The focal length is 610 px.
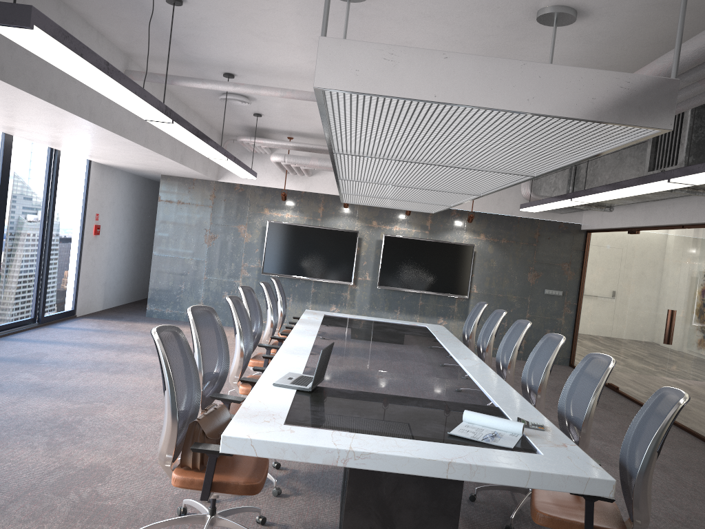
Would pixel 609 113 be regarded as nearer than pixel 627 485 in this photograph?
Yes

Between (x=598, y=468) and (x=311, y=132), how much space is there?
7.30 meters

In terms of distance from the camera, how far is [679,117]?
5444mm

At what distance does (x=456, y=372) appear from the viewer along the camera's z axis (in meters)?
5.14

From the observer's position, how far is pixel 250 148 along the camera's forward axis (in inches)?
403

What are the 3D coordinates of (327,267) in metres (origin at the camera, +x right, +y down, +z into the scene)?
(-0.44, 0.05, 10.72)

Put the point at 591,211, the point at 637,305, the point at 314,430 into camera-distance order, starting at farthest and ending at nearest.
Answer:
the point at 591,211 → the point at 637,305 → the point at 314,430

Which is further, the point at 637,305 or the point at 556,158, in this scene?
the point at 637,305

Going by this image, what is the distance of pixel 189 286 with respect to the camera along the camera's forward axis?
10.8 m

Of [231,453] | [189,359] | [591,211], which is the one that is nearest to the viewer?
[231,453]

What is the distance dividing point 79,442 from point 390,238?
6.92 meters

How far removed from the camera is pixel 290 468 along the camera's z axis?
4569mm

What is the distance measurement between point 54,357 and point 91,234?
3.56 meters

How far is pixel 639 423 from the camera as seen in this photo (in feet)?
10.9

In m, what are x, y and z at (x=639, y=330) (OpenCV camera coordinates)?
(4.02, 0.93, 8.55)

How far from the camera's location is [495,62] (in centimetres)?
230

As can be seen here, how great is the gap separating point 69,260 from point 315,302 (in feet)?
13.3

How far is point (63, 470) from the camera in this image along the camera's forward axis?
13.4ft

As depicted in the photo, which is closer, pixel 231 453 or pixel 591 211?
pixel 231 453

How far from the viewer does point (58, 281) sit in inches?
367

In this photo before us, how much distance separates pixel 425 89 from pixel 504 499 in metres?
3.32

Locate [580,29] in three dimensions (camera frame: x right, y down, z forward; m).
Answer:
(1.55, -1.60, 4.16)

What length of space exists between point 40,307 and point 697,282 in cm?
880
